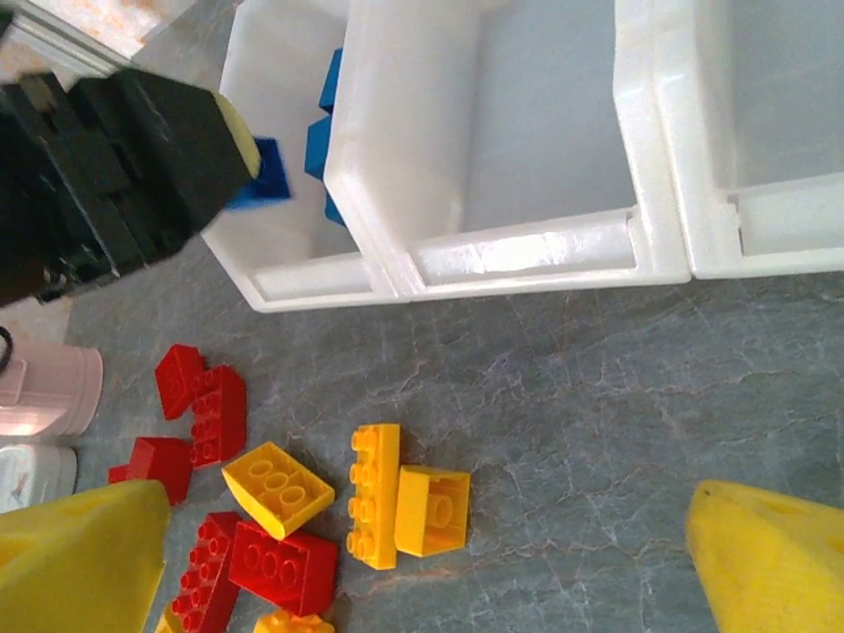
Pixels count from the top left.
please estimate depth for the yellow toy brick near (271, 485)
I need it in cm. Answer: Close to 28.1 cm.
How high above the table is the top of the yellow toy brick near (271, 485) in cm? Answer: It reaches 3.6 cm.
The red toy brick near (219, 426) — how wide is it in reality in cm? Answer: About 3.5 cm.
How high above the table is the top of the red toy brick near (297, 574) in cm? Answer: Its top is 2.3 cm up.
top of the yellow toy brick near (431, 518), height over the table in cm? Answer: Its top is 3.1 cm up.
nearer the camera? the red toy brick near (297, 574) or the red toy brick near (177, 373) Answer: The red toy brick near (297, 574) sits closer.
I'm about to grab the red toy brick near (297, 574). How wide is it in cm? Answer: 3.3 cm or so.
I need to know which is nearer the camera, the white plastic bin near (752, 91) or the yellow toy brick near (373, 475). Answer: the white plastic bin
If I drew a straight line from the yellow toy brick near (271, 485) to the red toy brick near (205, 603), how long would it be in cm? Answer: Somewhere around 8.8 cm.
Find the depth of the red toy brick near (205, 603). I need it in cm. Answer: Maybe 29.8 cm.
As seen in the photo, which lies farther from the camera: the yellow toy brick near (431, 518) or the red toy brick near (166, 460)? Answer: The red toy brick is further away.
